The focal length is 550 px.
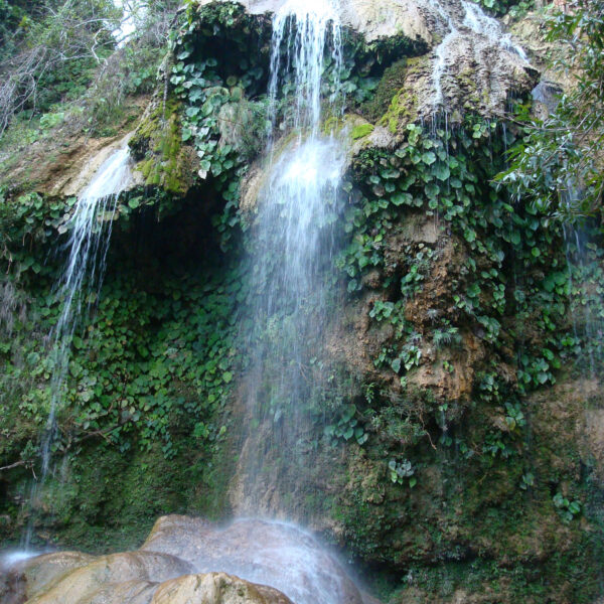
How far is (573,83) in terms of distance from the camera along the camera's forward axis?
25.7 feet

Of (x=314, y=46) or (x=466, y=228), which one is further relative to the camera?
(x=314, y=46)

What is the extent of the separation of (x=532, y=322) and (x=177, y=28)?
20.5 feet

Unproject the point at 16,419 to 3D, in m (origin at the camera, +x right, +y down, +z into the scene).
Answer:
(-3.63, 1.49, 6.98)

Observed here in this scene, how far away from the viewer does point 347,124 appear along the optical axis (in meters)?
7.04

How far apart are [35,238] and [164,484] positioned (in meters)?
3.73

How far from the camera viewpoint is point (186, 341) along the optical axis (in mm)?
7867

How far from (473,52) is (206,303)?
15.7ft

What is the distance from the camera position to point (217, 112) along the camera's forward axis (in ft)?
24.5

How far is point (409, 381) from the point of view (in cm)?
589

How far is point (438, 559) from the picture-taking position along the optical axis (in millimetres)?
5805

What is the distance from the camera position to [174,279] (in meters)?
8.20

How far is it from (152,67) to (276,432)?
659 centimetres

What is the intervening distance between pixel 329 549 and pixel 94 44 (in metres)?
10.6

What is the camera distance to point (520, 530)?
229 inches

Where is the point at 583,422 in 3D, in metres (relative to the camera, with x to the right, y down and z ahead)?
(3.12, 1.33, 6.09)

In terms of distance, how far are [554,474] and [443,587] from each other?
1.70m

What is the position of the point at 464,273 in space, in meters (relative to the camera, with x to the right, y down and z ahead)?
(1.76, -0.31, 5.95)

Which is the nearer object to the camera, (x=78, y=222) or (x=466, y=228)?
(x=466, y=228)

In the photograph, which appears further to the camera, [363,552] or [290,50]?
[290,50]

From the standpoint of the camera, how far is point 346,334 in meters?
6.38
